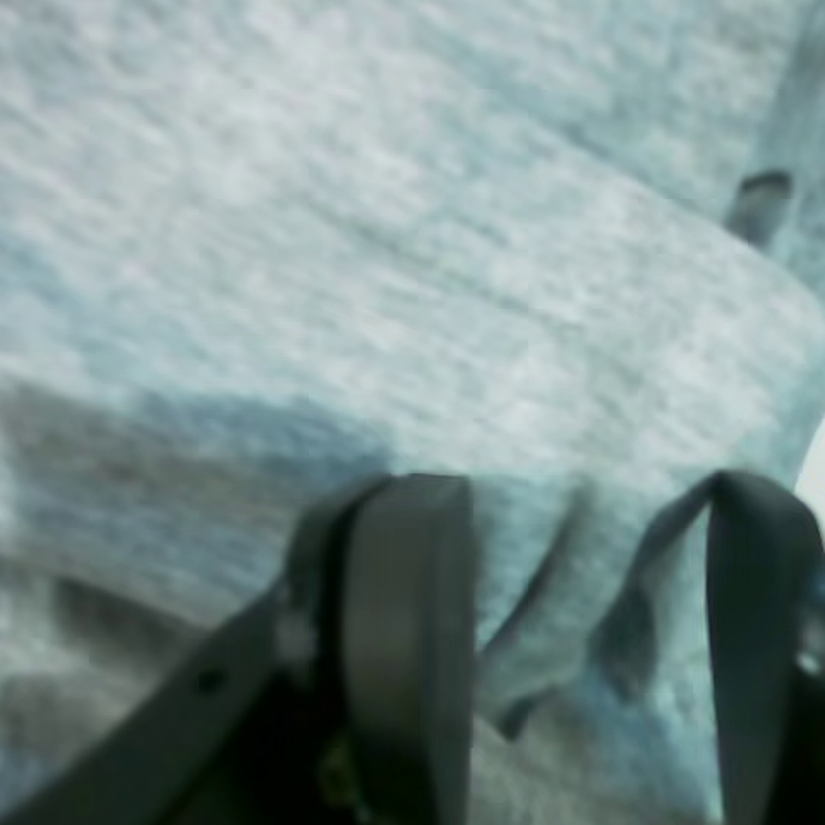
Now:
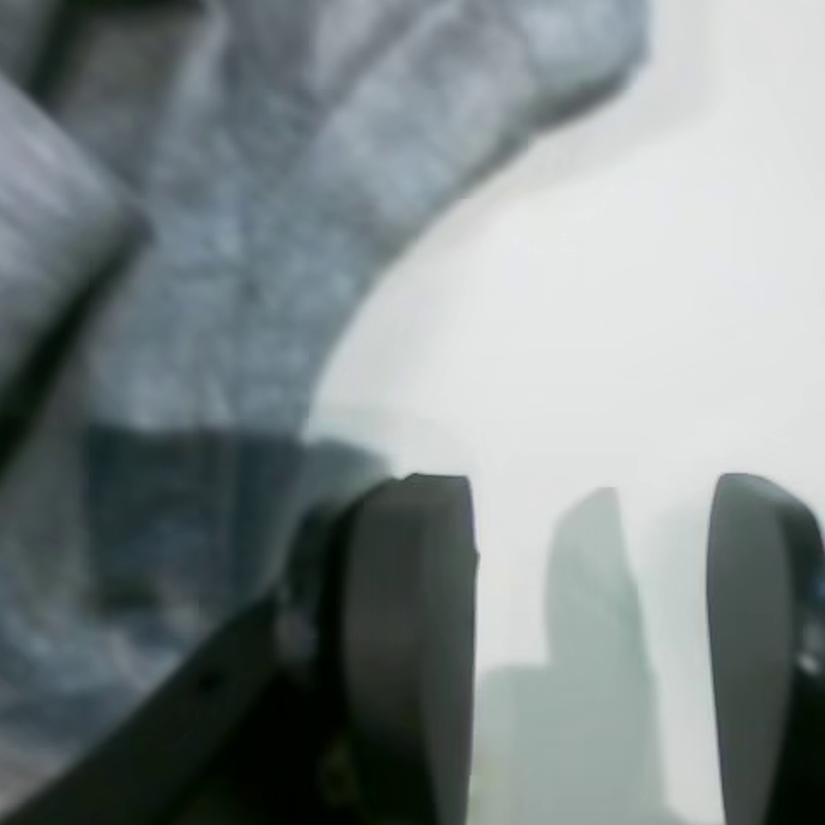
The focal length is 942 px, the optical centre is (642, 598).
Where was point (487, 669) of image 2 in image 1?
hidden
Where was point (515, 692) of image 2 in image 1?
hidden
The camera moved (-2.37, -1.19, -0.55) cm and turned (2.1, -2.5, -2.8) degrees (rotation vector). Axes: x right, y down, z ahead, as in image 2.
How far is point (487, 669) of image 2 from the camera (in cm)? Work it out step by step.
Same point in image 1: hidden, so can't triangulate
Estimated depth ≈ 15.8 cm
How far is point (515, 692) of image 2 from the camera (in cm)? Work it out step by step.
Same point in image 1: hidden, so can't triangulate
Estimated depth ≈ 16.0 cm
